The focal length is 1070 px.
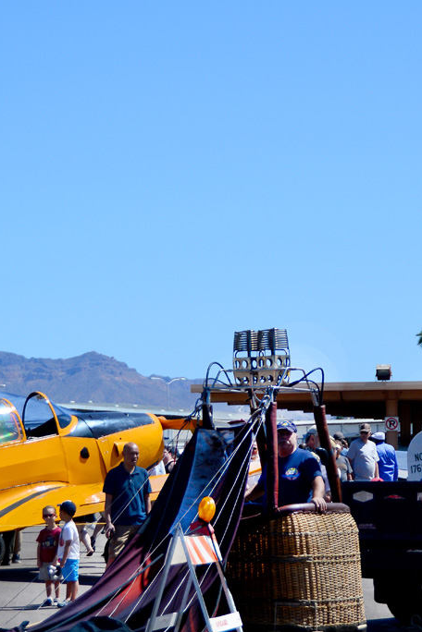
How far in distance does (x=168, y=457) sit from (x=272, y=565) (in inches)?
430

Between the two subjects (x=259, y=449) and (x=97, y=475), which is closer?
(x=259, y=449)

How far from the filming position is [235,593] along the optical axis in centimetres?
838

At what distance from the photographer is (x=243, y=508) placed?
8.53 meters

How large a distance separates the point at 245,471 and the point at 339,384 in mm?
24818

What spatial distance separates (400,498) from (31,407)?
25.1 ft

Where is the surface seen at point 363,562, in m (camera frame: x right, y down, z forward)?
(1.41, 2.28, 9.77)

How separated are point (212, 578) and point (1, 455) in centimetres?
783

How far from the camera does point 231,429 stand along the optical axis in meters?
9.17

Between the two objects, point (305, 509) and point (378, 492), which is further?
point (378, 492)

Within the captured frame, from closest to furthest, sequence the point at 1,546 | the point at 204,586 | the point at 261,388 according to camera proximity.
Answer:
1. the point at 204,586
2. the point at 261,388
3. the point at 1,546

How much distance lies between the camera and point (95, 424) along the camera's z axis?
54.3 ft

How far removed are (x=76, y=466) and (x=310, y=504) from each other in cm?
805

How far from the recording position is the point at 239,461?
868 centimetres

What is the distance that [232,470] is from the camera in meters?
8.62

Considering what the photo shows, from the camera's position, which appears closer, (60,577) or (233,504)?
(233,504)

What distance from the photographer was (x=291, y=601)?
26.5ft

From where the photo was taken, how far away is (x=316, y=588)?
8093 millimetres

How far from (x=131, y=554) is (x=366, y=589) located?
590 centimetres

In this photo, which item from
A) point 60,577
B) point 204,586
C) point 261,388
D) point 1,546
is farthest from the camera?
point 1,546

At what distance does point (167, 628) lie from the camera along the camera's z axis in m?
7.86

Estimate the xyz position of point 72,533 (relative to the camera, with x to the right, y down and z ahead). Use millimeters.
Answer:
(-1461, 2301, 11159)

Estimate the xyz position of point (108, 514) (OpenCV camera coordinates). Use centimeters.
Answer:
(-111, 216, 1154)
